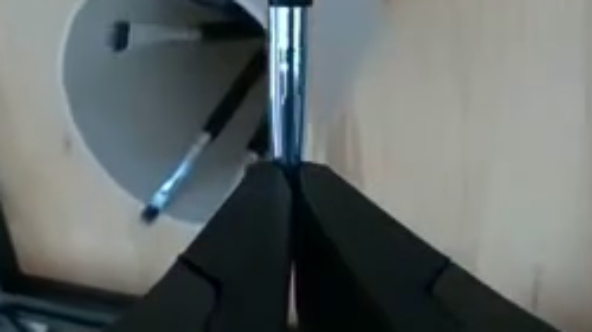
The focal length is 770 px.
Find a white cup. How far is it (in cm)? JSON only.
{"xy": [145, 91], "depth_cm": 26.1}
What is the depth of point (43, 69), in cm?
42.1
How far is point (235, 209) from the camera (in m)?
0.088
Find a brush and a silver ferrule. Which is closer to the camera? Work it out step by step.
Brush: at (245, 81), depth ~ 26.7 cm
Silver ferrule: at (287, 17), depth ~ 10.2 cm
Compare the depths: 10.2 < 26.7
Closer to the camera: silver ferrule
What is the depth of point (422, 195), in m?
0.341
